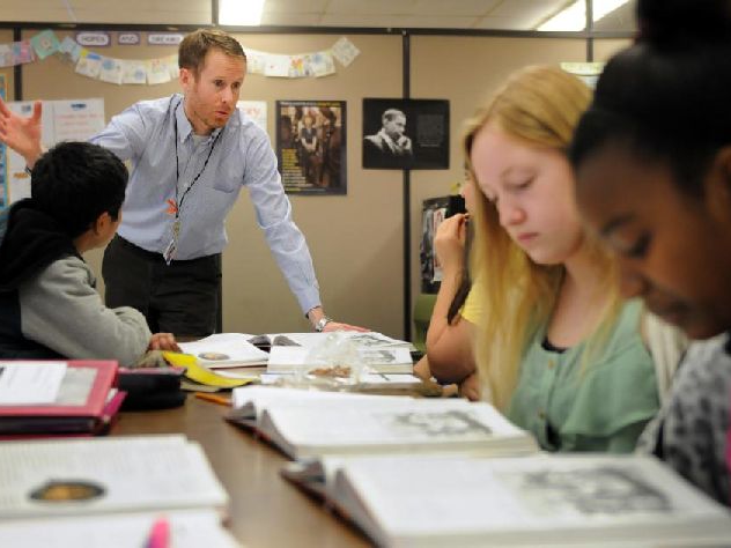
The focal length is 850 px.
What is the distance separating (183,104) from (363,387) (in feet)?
5.09

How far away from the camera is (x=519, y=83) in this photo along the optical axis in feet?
3.73

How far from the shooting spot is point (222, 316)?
340 cm

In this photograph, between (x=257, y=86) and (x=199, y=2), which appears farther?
(x=199, y=2)

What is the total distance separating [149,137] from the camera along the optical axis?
2.58 m

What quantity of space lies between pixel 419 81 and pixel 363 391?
7.70 ft

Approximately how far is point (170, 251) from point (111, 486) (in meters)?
1.95

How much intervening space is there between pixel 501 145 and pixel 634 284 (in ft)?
1.64

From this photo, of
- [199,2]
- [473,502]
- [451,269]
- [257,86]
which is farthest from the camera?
[199,2]

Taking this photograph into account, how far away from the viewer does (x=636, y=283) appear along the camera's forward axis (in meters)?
0.63

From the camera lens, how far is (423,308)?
312 centimetres

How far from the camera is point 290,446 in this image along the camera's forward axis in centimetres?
85

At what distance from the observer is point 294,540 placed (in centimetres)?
65

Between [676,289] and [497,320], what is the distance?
0.71m

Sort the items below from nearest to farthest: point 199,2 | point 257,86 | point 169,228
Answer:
point 169,228 < point 257,86 < point 199,2

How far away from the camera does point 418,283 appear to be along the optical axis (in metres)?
3.49

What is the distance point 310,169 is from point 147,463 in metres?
2.73

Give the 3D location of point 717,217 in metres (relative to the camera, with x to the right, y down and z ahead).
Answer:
(0.22, -0.03, 0.53)

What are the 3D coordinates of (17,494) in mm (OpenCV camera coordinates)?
(-271, 172, 664)

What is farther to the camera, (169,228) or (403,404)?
(169,228)

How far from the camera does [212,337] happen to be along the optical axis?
6.48 feet

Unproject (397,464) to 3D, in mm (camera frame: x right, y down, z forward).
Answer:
(26, 153, 686)

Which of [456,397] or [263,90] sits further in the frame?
[263,90]
